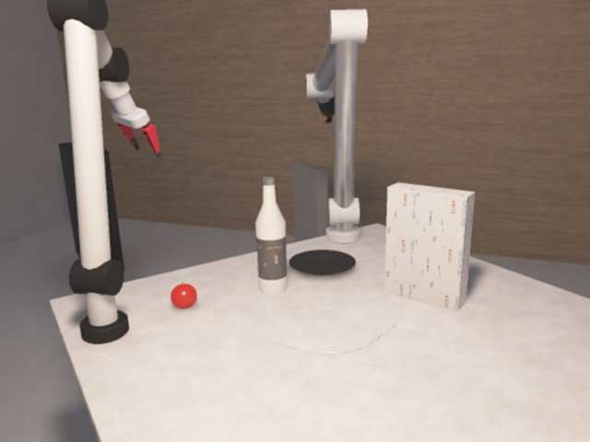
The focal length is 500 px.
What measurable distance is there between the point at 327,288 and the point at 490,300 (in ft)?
1.335

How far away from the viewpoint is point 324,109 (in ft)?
6.401

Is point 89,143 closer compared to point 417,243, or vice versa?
point 89,143

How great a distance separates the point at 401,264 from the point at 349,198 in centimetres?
43.2

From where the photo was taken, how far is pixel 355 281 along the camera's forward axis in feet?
4.467

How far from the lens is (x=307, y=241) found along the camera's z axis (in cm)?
168.2

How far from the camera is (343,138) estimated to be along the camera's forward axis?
1521mm

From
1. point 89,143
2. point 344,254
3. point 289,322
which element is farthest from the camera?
point 344,254

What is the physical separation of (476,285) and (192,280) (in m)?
0.769

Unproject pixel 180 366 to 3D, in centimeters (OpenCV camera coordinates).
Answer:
(-22.8, 28.9, 99.1)

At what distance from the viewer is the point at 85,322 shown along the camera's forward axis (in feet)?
3.609

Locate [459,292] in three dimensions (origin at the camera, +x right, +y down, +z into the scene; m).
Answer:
(0.384, 0.167, 1.165)

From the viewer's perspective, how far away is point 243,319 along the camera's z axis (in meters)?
1.167

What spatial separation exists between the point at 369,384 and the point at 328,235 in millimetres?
796

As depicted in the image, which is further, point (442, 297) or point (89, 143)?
point (442, 297)

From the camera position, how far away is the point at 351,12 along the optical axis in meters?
1.364

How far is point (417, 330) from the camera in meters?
1.102

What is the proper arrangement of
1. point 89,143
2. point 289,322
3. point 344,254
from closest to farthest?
point 89,143
point 289,322
point 344,254

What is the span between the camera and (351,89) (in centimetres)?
145.2

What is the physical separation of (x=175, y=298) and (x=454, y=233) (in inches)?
26.49

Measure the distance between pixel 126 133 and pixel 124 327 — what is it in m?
0.511

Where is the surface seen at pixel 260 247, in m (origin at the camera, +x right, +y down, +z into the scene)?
(-0.088, 0.067, 1.267)

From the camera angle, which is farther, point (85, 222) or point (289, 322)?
point (289, 322)
